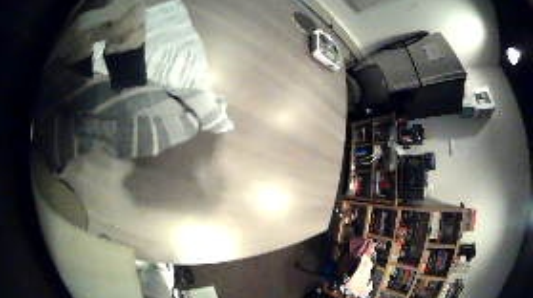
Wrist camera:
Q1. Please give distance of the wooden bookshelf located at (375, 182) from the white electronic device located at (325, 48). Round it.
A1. 69 inches

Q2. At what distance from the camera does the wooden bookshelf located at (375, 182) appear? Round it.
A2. 67 inches

